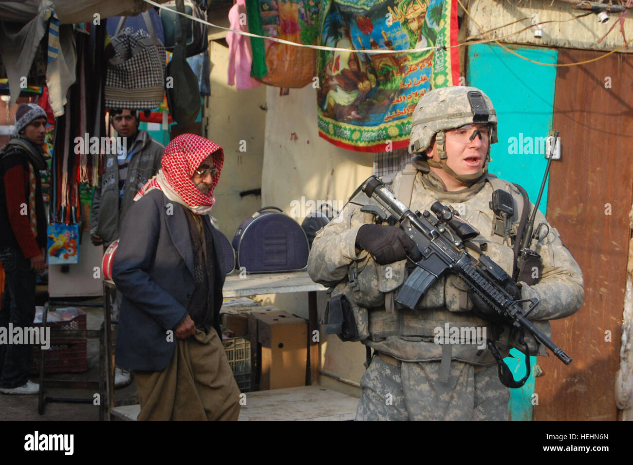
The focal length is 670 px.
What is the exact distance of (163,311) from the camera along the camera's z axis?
3.36m

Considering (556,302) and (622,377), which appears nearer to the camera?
(556,302)

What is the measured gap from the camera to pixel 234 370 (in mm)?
5375

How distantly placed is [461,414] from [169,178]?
192 centimetres

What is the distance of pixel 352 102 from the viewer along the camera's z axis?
514 centimetres

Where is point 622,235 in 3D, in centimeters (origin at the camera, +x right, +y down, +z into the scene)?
(231, 2, 502)

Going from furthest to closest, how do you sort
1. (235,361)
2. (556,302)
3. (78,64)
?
(235,361), (78,64), (556,302)

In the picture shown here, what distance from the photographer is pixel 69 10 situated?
150 inches

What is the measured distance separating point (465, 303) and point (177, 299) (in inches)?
60.1

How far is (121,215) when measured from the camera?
5.45 m

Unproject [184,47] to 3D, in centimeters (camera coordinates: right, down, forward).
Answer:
(-100, -141, 507)

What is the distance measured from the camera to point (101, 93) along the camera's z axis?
4656 millimetres

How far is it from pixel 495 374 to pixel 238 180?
21.1 ft

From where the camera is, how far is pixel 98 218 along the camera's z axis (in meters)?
5.52

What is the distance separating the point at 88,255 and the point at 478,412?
716 centimetres

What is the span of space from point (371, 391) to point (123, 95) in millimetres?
2960

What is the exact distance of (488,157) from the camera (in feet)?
9.68

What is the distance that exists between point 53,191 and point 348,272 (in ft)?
8.95

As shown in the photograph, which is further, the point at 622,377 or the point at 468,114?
the point at 622,377

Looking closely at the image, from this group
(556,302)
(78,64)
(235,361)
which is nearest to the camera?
(556,302)

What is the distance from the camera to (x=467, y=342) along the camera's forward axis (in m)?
2.75

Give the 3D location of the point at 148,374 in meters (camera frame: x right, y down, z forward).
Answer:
(-0.87, 0.74, 3.45)

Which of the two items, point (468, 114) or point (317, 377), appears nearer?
point (468, 114)
